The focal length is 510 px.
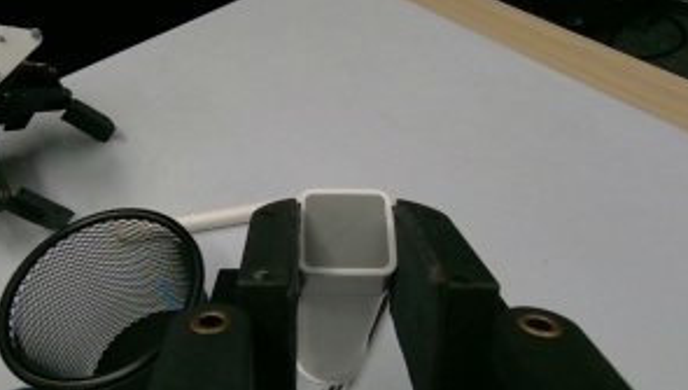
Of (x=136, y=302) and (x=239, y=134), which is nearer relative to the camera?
(x=136, y=302)

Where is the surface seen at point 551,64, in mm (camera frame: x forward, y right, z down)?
(507, 197, -125)

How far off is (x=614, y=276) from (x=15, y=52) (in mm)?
405

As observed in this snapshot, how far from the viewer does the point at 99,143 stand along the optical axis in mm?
419

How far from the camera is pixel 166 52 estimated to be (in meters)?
0.509

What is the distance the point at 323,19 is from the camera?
1.774 feet

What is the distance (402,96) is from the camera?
0.448m

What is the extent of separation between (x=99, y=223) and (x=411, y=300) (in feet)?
0.645

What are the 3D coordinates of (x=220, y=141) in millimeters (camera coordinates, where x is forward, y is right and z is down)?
(416, -104, -45)

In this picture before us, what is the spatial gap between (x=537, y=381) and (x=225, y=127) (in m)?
0.396

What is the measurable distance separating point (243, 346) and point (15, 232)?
373 millimetres

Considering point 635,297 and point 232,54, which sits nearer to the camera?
point 635,297

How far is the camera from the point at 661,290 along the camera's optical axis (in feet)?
1.043

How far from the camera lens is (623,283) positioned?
32.1cm

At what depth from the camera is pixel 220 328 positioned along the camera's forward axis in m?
0.067

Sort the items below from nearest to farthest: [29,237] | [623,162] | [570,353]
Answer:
[570,353]
[29,237]
[623,162]

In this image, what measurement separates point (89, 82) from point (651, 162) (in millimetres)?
489

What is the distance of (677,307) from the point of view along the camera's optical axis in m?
0.310

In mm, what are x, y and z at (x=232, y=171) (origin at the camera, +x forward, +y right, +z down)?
(392, -88, -18)

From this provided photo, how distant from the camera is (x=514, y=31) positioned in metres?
0.548

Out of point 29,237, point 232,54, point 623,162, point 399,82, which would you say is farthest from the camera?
point 232,54

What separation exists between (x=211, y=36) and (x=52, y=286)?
0.365 m

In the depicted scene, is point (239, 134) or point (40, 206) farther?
point (239, 134)
